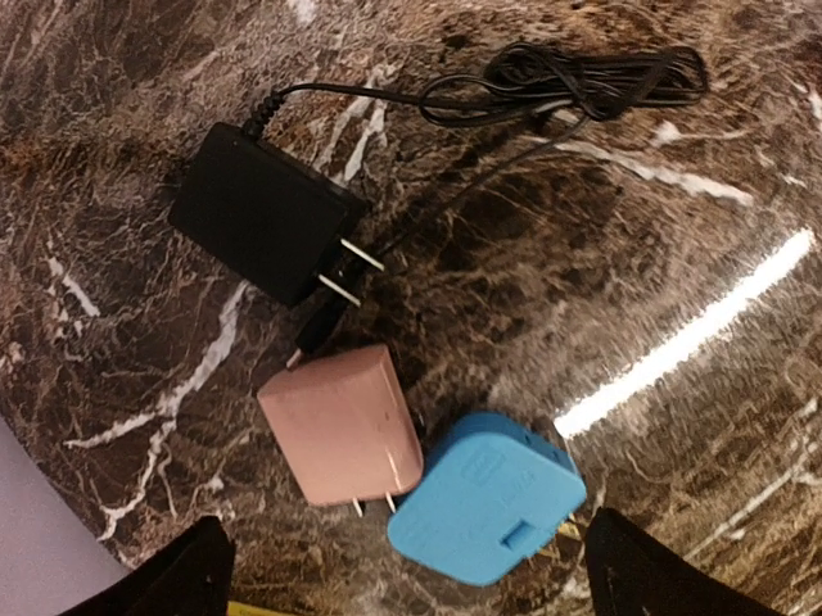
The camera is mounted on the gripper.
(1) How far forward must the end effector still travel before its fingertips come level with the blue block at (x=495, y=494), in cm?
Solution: roughly 3.9 cm
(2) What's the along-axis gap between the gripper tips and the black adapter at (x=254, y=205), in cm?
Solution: roughly 5.3 cm
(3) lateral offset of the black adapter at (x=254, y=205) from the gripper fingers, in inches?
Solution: 1.7 in left
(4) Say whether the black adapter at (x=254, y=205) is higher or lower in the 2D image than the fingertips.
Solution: higher
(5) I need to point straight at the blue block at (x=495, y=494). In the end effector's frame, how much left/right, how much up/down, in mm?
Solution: 29 mm right, 26 mm down
